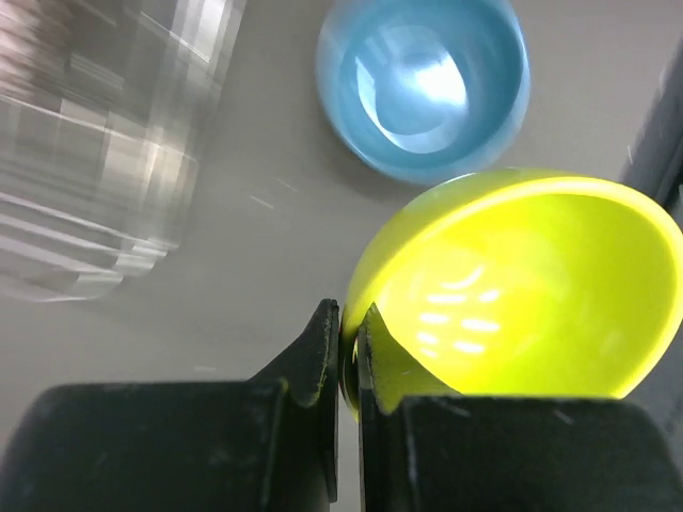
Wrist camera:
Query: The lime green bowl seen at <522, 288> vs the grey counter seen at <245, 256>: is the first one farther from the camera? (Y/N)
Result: N
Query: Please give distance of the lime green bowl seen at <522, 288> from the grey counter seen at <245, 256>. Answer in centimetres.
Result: 19.5 centimetres
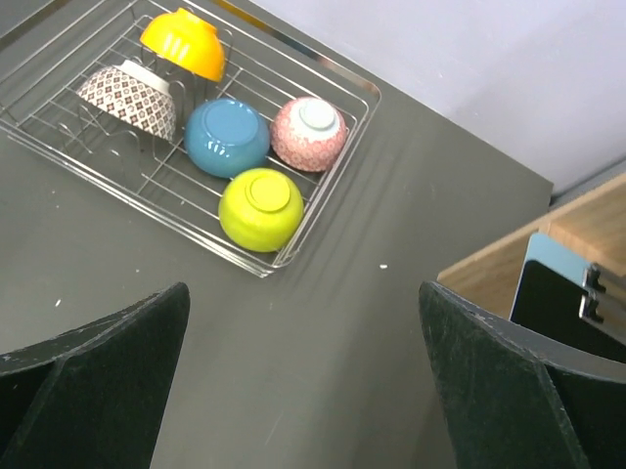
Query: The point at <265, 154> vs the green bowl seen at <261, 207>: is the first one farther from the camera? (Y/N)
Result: Y
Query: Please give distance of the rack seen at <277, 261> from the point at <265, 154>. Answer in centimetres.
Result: 14.7 centimetres
